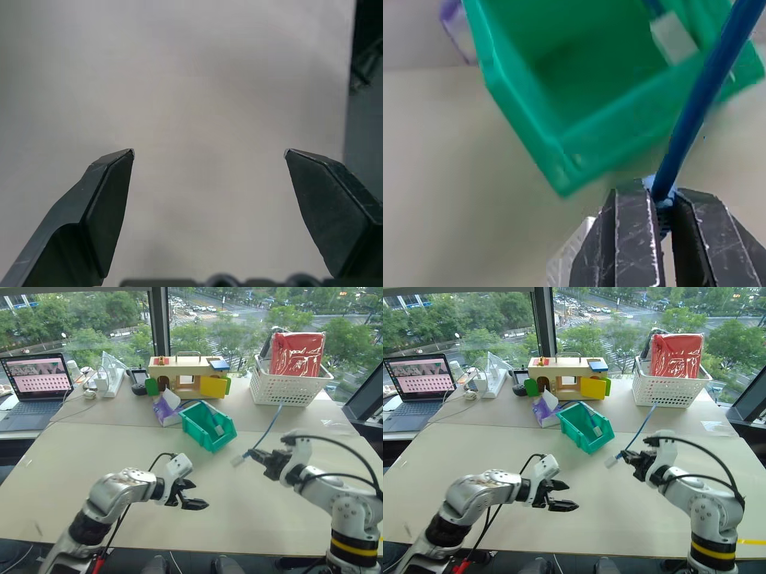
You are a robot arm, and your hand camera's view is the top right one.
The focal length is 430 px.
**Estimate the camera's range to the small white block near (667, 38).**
24.1 cm.

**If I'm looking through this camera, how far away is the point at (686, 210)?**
7.9 cm.

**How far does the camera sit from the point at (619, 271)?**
6.3 cm.

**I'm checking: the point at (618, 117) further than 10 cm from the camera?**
Yes.

